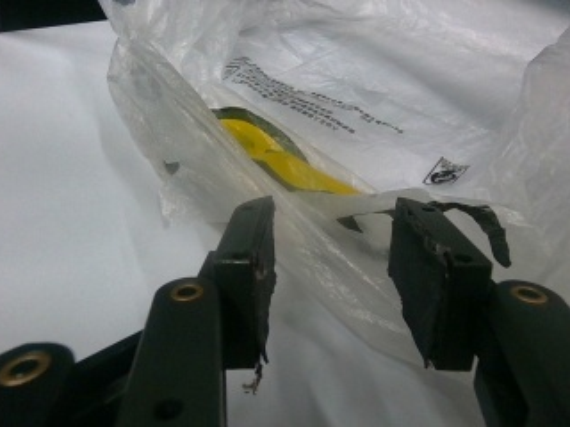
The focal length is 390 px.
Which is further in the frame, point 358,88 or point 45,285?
point 358,88

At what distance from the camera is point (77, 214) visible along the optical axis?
168 millimetres

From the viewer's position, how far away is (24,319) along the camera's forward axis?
0.134 meters

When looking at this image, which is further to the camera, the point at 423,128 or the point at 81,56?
the point at 81,56

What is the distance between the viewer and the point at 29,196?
176 millimetres

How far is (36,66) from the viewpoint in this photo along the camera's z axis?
262 millimetres

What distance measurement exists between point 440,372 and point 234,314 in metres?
0.068

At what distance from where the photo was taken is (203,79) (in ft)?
0.793

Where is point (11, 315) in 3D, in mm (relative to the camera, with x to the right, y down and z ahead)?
(-94, 35, 135)

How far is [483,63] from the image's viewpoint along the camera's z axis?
0.279 m

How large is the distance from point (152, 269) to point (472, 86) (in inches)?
9.12

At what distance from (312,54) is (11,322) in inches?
9.70

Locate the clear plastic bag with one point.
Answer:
(415,107)

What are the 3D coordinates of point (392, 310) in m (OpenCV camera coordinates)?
(0.032, 0.029, 0.115)

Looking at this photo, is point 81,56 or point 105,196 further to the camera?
point 81,56

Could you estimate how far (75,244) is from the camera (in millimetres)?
157

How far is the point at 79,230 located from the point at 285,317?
0.315 ft

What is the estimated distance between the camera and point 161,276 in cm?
14.6
